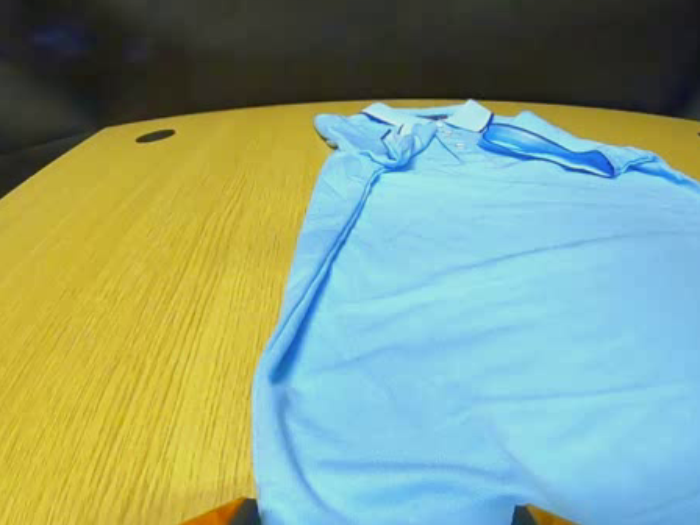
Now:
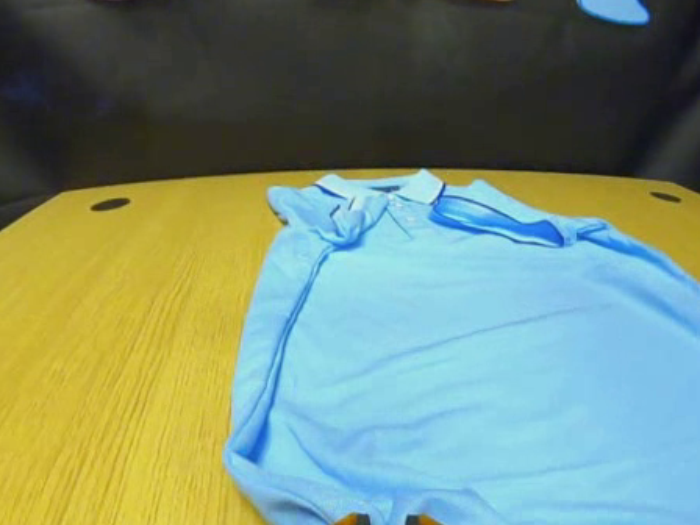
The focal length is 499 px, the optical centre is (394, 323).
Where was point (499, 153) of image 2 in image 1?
[546, 89]
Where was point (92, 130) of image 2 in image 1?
[133, 69]
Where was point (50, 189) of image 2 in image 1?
[93, 126]
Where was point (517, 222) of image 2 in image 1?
[567, 150]
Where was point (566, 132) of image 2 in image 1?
[614, 71]
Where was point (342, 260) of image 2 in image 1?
[394, 181]
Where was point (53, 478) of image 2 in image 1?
[107, 395]
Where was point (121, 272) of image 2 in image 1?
[171, 200]
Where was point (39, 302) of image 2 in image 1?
[88, 231]
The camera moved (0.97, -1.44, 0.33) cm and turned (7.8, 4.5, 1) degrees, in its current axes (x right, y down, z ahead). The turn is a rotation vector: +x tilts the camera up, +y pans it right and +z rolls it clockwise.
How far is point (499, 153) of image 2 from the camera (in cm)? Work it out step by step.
In image 1: (546, 89)
Lens distortion: too large to triangulate
Depth ~ 76.8 cm
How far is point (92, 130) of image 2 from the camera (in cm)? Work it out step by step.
In image 1: (133, 69)
Lens distortion: too large to triangulate
Depth ~ 60.6 cm
